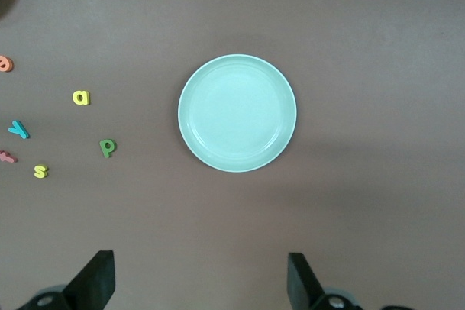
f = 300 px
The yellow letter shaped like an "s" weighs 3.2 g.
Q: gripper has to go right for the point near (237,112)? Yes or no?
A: yes
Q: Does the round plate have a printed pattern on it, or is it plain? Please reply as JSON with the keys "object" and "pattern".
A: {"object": "plate", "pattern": "plain"}
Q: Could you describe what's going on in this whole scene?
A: A round, pale turquoise plate sits on a plain grey-brown surface, with several small colourful letter-shaped pieces scattered to the left. Two dark gripper fingers reach in from the bottom edge. Nothing appears to be held between them.
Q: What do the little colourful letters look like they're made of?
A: They look like they're made of plastic or foam.
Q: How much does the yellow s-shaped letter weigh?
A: 3.2 g
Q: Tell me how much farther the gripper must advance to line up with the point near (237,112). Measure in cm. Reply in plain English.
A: Only counting the approach direction, the point near (237,112) is forward of the fingertip plane by 36.3 cm.
